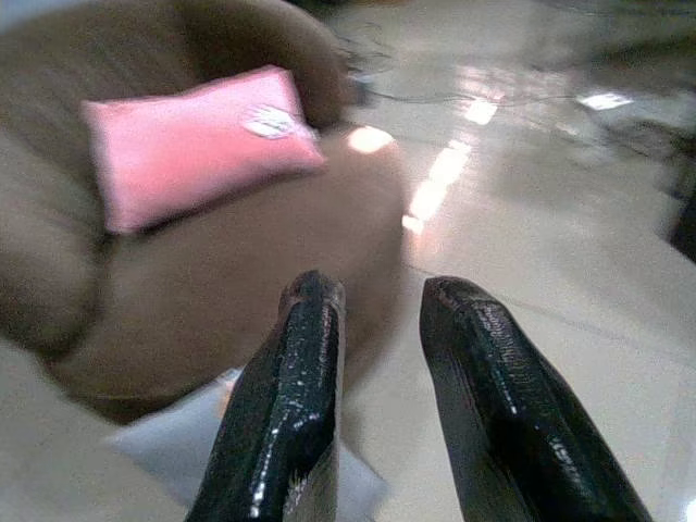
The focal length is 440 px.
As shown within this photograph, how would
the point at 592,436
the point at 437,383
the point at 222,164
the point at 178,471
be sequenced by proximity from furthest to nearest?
1. the point at 222,164
2. the point at 178,471
3. the point at 437,383
4. the point at 592,436

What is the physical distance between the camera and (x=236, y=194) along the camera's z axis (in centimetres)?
82.1

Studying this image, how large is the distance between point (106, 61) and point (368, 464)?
91.3 centimetres

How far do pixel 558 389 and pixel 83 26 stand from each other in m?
1.055

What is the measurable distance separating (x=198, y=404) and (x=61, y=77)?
67.8cm

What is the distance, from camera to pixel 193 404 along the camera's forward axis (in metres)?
0.561

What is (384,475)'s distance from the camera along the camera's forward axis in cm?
77.7

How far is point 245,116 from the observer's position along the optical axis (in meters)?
0.788

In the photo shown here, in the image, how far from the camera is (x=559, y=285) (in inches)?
39.30

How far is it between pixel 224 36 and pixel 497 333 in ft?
3.270

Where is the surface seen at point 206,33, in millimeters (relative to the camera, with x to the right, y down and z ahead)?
(-293, -461, 906)

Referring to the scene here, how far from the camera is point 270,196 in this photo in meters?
0.804

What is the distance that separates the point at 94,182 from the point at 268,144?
0.350 m

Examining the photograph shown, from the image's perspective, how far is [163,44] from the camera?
0.891m

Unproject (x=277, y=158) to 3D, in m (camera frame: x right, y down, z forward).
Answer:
(-0.125, -0.175, 0.789)

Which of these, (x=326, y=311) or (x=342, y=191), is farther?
(x=342, y=191)

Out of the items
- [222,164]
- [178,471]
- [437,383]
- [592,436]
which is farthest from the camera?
[222,164]

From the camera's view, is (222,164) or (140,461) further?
(222,164)

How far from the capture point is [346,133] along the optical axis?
0.964 m

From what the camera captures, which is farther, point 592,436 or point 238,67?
point 238,67

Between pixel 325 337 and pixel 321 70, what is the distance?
941mm

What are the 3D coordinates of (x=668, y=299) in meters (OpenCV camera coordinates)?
(0.679, 0.092, 0.926)

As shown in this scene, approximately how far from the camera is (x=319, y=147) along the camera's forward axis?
3.019 ft
